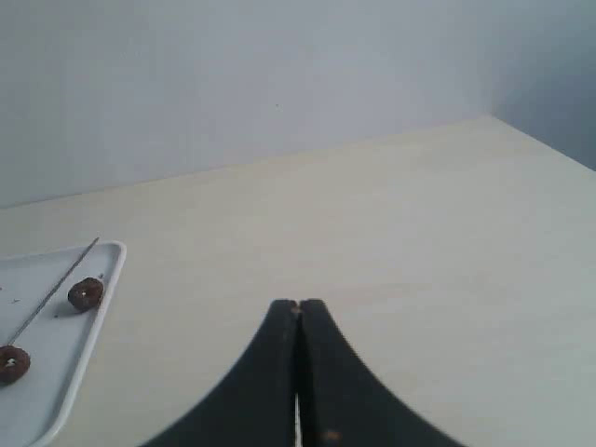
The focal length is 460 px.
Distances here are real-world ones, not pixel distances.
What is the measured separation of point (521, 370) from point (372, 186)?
30.3cm

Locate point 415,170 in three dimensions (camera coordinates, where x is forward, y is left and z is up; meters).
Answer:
(0.614, -0.159, 0.045)

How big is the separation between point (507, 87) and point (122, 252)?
613 millimetres

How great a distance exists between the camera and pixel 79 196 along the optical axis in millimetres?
668

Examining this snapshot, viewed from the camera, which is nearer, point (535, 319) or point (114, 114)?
point (535, 319)

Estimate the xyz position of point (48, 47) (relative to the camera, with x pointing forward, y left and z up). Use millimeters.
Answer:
(584, 312, 198)

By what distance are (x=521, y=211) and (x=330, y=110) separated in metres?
0.309

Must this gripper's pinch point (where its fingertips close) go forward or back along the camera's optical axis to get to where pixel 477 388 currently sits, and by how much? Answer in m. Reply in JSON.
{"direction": "forward", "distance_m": 0.197}

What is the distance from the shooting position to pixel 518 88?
729 millimetres

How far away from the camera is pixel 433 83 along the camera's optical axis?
0.698 m

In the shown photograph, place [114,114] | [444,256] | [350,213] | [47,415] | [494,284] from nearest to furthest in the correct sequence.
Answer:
[47,415] < [494,284] < [444,256] < [350,213] < [114,114]

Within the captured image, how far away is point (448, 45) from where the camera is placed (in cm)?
67.2

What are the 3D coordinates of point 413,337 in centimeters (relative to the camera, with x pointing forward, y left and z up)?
(36.2, -9.1, -10.4)

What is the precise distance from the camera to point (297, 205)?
1.858ft

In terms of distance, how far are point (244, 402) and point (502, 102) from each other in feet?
2.528

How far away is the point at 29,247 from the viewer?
21.61 inches

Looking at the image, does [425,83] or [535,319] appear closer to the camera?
[535,319]

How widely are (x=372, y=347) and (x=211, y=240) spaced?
23.5 cm

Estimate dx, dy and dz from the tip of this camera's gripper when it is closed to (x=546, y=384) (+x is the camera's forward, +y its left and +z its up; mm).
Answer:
(194, -170, -90)

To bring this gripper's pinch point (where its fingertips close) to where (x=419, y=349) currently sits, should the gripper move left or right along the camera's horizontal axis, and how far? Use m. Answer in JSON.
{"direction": "right", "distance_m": 0.094}

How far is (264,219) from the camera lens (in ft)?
1.793

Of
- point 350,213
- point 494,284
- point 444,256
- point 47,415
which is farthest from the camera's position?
point 350,213

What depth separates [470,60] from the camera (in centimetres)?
69.0

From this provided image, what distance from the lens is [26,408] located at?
0.343 meters

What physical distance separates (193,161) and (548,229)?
47.8 centimetres

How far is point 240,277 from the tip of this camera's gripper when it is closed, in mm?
338

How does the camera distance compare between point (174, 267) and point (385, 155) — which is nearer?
point (174, 267)
